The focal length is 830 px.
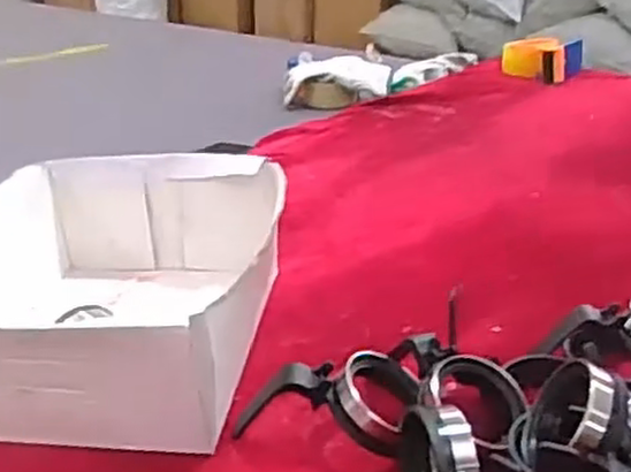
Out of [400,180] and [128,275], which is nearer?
[128,275]

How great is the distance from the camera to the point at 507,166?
1095mm

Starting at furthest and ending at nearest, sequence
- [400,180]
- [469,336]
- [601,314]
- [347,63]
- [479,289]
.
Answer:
[347,63], [400,180], [479,289], [469,336], [601,314]

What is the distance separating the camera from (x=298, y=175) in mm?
1069

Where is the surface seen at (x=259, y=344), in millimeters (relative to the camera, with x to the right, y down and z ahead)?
(-46, 90, 687)

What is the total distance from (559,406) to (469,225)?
1.394ft

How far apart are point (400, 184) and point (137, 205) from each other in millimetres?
366

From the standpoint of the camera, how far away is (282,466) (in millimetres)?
556

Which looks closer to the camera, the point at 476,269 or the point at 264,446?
the point at 264,446

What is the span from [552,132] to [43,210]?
75.7cm

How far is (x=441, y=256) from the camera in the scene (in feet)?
2.774

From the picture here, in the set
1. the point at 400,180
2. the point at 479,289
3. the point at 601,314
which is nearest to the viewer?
the point at 601,314

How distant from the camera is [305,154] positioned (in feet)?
3.749

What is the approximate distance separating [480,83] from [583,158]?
15.56 inches

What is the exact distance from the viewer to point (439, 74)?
153.0cm

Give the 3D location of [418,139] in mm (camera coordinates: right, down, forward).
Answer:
(149, -139, 1200)

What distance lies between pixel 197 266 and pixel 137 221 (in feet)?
0.234

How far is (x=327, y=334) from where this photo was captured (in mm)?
708

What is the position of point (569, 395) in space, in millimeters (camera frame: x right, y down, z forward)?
(151, 95, 492)

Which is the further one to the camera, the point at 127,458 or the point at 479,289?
the point at 479,289

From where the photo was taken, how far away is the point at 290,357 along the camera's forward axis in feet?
2.211

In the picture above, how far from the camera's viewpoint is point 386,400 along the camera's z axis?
1.938 feet

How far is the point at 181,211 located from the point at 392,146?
18.65 inches
